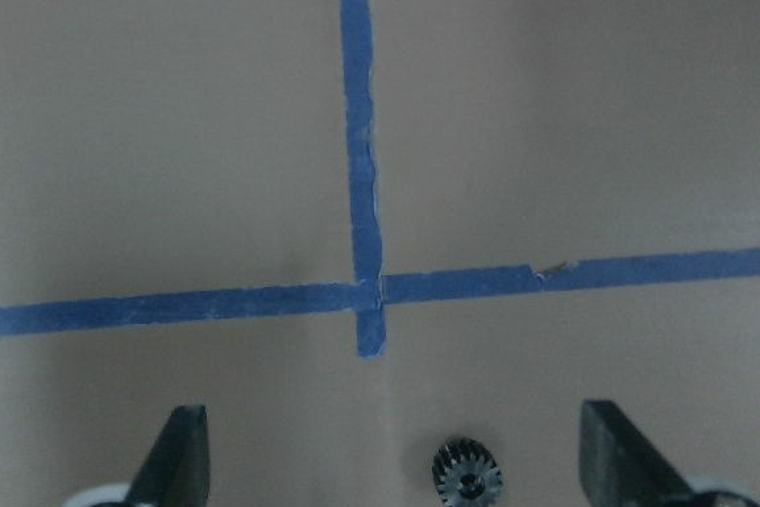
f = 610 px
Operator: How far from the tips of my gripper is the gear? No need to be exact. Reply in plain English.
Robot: The gear is 0.06 metres away.
